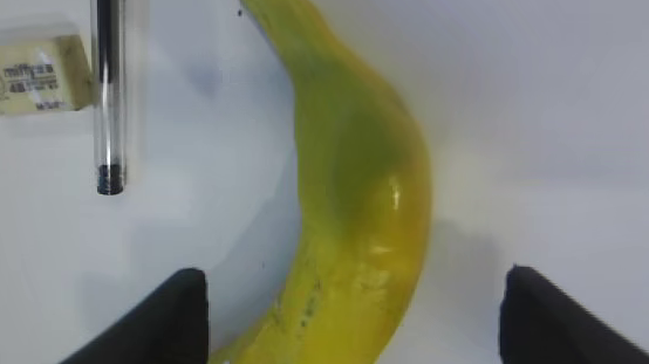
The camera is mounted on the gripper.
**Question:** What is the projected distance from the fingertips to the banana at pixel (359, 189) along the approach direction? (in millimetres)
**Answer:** 24 mm

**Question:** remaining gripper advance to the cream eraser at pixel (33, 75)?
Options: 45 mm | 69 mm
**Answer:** 69 mm

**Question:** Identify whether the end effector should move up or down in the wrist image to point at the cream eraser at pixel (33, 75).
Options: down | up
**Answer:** up

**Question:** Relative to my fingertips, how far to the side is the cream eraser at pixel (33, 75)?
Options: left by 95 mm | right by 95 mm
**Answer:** left by 95 mm

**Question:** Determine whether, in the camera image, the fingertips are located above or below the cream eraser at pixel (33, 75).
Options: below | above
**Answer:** below

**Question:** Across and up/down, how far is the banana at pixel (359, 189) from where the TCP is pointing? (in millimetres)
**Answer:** right by 1 mm and up by 17 mm

